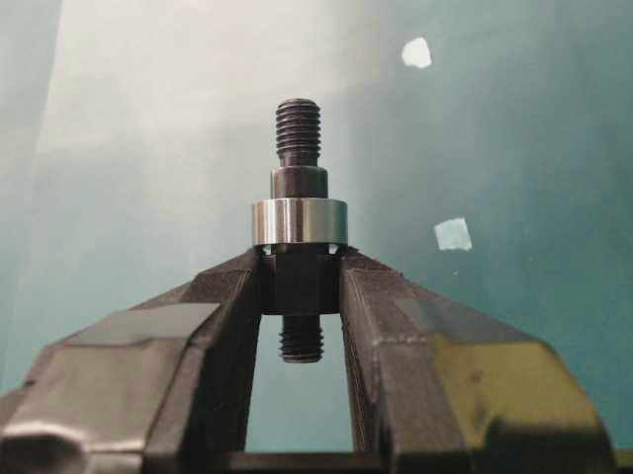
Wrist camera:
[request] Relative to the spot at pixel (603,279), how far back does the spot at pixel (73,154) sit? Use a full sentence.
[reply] The depth of the spot at pixel (73,154) minus the depth of the spot at pixel (603,279) comes out to 7.3 cm.
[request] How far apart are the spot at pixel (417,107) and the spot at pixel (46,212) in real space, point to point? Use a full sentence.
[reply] The vector from the spot at pixel (417,107) to the spot at pixel (46,212) has a length of 16.7 cm.
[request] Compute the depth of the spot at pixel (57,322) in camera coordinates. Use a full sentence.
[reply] The spot at pixel (57,322) sits 25.8 cm from the camera.
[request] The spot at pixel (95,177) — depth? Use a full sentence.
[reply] Seen from the camera, the spot at pixel (95,177) lies at a depth of 28.6 cm.
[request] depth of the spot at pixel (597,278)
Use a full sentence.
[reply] The spot at pixel (597,278) appears at a camera distance of 22.1 cm.
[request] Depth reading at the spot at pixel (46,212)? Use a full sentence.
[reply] Seen from the camera, the spot at pixel (46,212) lies at a depth of 28.3 cm.
